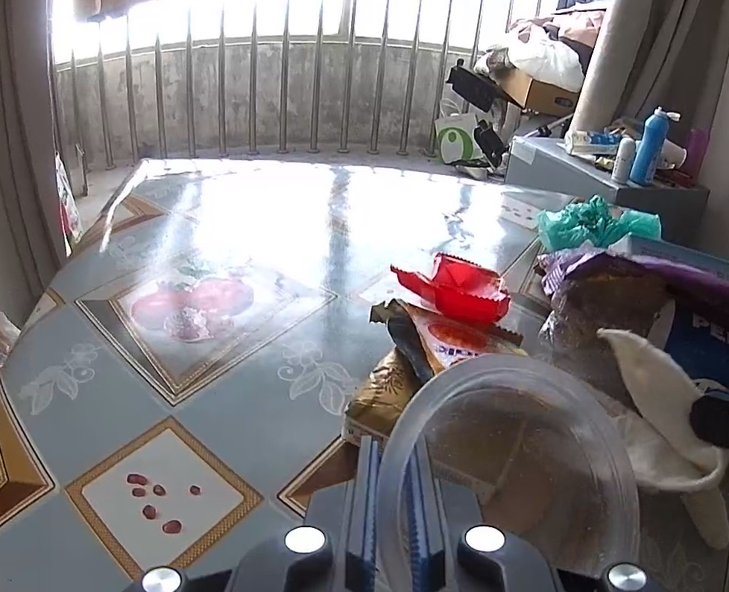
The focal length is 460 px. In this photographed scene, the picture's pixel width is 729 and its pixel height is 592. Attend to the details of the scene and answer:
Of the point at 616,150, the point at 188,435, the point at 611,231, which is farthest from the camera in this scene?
the point at 616,150

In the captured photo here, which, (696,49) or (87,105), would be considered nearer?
(696,49)

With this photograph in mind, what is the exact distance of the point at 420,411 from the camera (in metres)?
0.11

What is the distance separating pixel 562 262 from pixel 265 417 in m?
0.17

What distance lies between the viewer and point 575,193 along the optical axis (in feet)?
3.19

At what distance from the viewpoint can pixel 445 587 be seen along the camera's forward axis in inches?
2.58

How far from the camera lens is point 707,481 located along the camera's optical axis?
0.13 m

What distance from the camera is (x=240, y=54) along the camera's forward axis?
6.133 ft

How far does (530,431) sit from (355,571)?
0.08 meters

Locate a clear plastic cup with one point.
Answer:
(527, 437)

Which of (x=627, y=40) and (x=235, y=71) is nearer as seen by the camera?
(x=627, y=40)

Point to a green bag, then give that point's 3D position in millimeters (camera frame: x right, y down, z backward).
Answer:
[598, 221], at (198, -68, -354)

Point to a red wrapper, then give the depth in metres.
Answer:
(452, 288), 0.262 metres

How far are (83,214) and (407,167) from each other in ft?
4.67

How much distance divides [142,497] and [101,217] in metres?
0.34

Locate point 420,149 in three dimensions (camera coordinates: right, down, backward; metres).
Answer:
(0.277, -0.758, -2.265)

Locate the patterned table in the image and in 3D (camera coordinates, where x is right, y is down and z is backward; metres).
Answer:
[236,258], at (-0.100, -0.030, -0.350)

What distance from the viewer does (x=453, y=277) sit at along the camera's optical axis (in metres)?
0.29

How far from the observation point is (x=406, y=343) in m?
0.23

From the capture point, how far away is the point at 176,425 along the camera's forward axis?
211 mm

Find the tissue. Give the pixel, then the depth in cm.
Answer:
[654,377], 15.0 cm

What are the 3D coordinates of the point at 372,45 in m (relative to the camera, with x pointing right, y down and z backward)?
(0.025, -1.187, -1.939)
